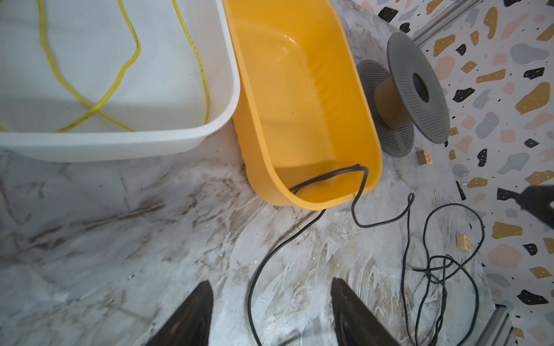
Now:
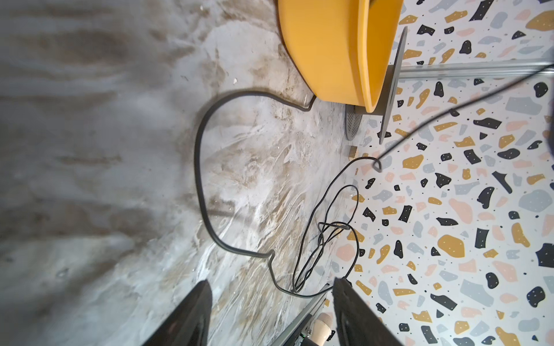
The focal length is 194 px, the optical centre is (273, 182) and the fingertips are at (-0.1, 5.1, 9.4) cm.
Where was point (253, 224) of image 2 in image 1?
[324, 329]
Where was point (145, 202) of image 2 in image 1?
out of view
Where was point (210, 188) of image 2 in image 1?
[273, 335]
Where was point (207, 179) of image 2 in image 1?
[267, 331]
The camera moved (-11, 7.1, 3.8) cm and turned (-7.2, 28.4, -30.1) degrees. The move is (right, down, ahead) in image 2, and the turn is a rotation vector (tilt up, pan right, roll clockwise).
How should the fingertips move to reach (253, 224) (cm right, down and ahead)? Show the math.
Same point in image 1: (324, 329)
Lens distortion: small
Without the rotation = (324, 329) rotated by (7.2, -28.4, 30.1) degrees = (154, 286)
Shift in x = 154 - 253 = -99 px
Pixels from centre = 154 - 273 = -119 px
Depth = (focal length * move right - pixels from centre * move ahead) / shift = (194 * (-11) - (-119) * 3.8) / (-99) = (-2134 - (-452.2)) / (-99) = -1681.8 / (-99) = 17.0 cm
Right of the camera ≈ -1.7 cm
Down from the camera ≈ 3.4 cm
From the fingertips = (right, down, depth) - fingertips = (-1.7, 3.4, 17.0) - (-0.1, 5.1, 9.4) = (-1.6, -1.7, 7.6) cm
Would closing now pinch that exact spot? no
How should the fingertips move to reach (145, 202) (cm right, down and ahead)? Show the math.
Same point in image 1: out of view, so can't triangulate
Depth ≈ 9.4 cm
Right of the camera = (x - centre x) * depth / focal length = (145 - 273) * 9.4 / 194 = -6.2 cm
Down from the camera = (y - centre y) * depth / focal length = (202 - 182) * 9.4 / 194 = 1.0 cm
From the fingertips = (right, down, depth) - fingertips = (-6.2, 1.0, 9.4) - (-0.1, 5.1, 9.4) = (-6.1, -4.1, 0.0) cm
Would closing now pinch that exact spot? no
